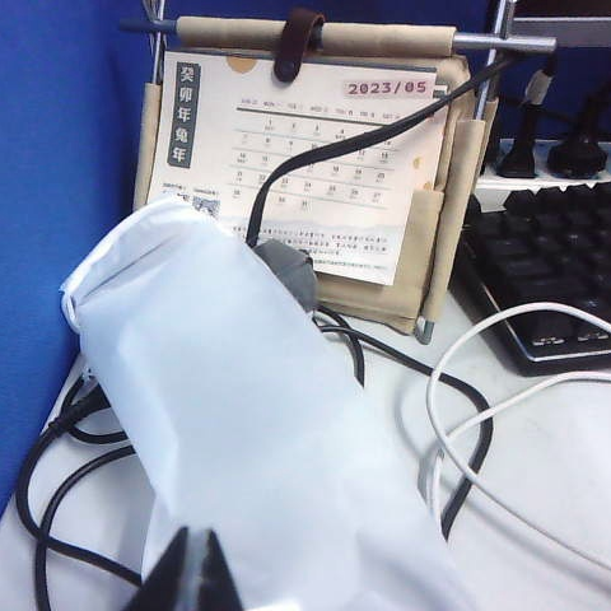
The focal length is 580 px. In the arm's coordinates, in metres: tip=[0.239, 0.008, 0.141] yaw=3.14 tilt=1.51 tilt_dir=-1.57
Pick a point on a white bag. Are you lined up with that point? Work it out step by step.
White bag: pixel (255, 433)
Where the gripper would land if it went straight down: below the image
Gap right in the image ≈ 0.006 m
Gap up in the image ≈ 0.098 m
Image right, in the arm's axes = (cos(yaw), sin(yaw)) = (cos(3.14), sin(3.14)) = (-1.000, 0.002)
Image up, in the arm's axes = (-sin(yaw), cos(yaw)) = (-0.002, -1.000)
Move = gap right * image right + gap up * image up = 0.006 * (-1.000, 0.002) + 0.098 * (-0.002, -1.000) = (-0.006, -0.098) m
Goal = tip + move = (0.239, 0.008) + (-0.006, -0.098) = (0.233, -0.090) m
Distance to move = sqrt((-0.006)^2 + (-0.098)^2) = 0.098 m
Lined up (within 0.02 m)? 0.098 >= 0.02, so no
